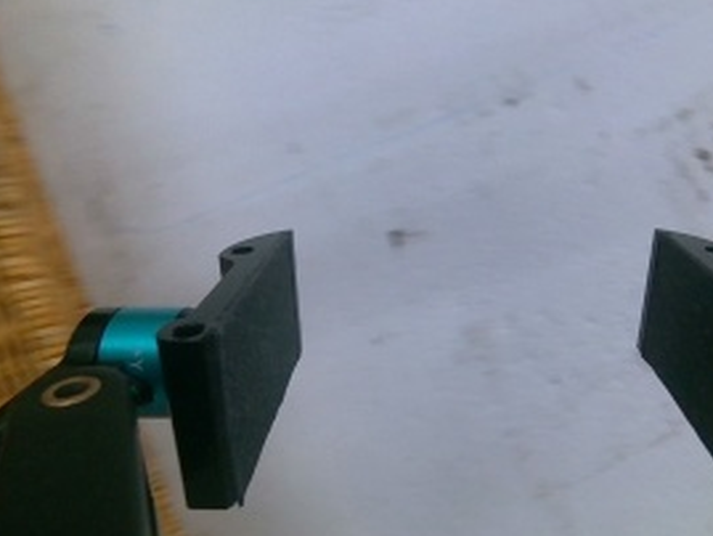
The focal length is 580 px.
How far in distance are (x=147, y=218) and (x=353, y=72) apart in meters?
0.107

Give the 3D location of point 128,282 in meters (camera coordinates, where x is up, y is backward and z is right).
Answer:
(-0.006, -0.249, -0.093)

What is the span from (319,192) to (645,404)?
0.161 m

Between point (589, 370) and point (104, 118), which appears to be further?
point (104, 118)

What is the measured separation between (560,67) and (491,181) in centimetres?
5.9

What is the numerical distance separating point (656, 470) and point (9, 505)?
0.232 metres

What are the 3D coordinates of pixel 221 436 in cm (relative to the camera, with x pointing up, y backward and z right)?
(-2.2, -7.9, -1.8)

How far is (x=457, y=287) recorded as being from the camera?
23.5 cm

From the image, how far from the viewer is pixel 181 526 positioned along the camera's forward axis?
0.236m

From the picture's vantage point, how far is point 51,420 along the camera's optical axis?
2.66 inches

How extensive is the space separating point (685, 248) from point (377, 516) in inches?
6.98

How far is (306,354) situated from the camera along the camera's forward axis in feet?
0.784

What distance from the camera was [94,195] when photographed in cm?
25.4

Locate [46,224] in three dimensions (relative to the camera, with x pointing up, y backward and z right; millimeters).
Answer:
(18, -253, -128)

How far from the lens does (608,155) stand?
0.767 ft

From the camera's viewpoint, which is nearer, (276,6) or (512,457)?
(512,457)

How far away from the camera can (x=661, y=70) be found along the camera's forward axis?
23.5 cm

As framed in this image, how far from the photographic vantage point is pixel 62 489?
5.8 cm

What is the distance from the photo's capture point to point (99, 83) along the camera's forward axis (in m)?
0.258

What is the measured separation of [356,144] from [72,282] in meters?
0.130
